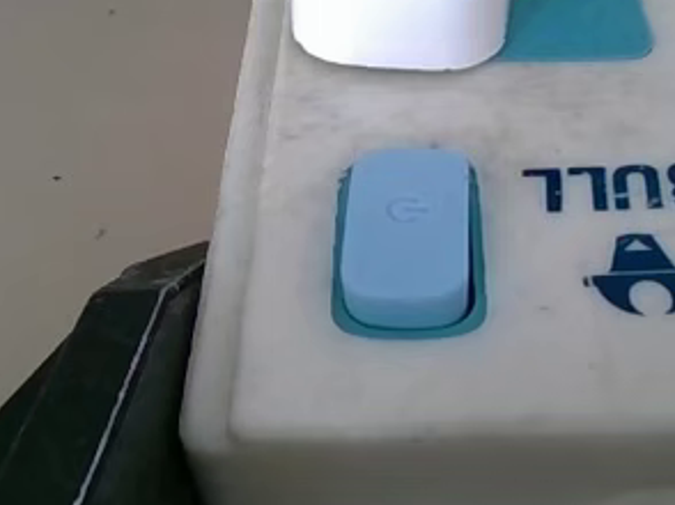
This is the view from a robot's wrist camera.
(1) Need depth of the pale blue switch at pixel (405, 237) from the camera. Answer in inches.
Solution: 3.1
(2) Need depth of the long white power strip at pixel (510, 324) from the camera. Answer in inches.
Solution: 3.0
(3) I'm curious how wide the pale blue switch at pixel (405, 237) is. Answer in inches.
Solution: 0.5
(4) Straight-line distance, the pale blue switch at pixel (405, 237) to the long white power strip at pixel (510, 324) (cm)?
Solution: 1.2
